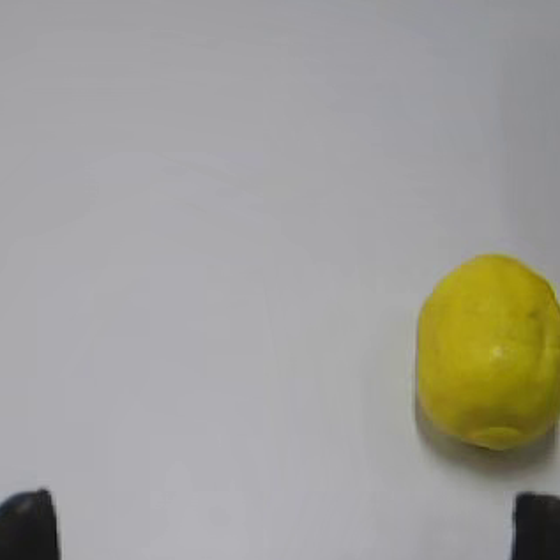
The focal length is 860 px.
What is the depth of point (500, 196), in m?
0.468
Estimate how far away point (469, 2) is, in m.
0.566
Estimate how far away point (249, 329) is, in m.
0.426
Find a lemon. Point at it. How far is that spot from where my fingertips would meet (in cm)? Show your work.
Where the fingertips would meet: at (284, 559), depth ≈ 12.0 cm
Lemon: at (493, 354), depth ≈ 33.8 cm
Ahead = object depth − fingertip depth = 33.8 − 12.0 = 21.8 cm
Right of the fingertips ≈ 8.6 cm
Down from the fingertips ≈ -2.1 cm
Distance = √(ahead² + right² + down²) = √(21.8² + 8.6² + (-2.1)²) = 23.5 cm
